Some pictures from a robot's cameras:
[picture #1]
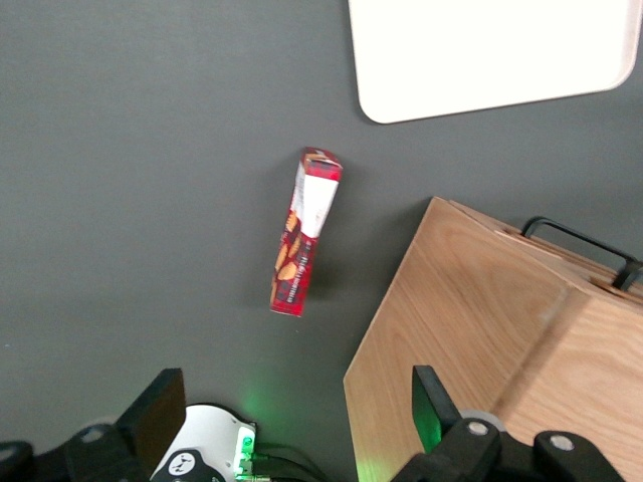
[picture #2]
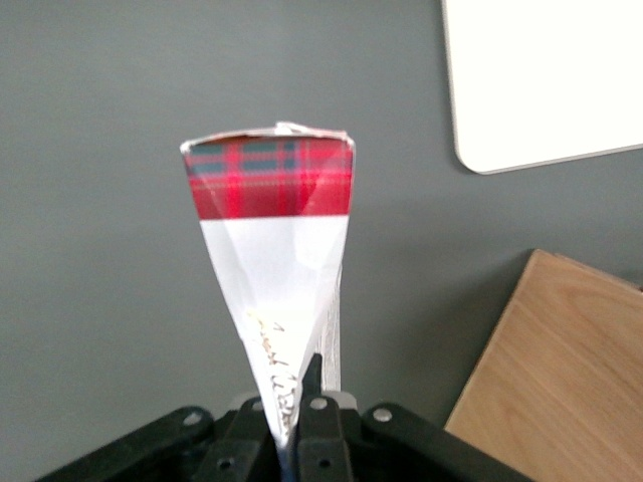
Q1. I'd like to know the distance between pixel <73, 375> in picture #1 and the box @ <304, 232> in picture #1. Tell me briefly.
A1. About 48.8 centimeters, straight-line.

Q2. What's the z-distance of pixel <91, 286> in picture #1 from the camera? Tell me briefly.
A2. I'd say 59.2 centimeters.

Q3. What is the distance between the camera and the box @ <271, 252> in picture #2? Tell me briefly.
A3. It's roughly 10.9 centimeters from the lens.

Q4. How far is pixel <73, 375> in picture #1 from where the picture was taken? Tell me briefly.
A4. About 64.5 centimeters.

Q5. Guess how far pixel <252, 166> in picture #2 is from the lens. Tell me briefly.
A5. It's 10.6 centimeters away.

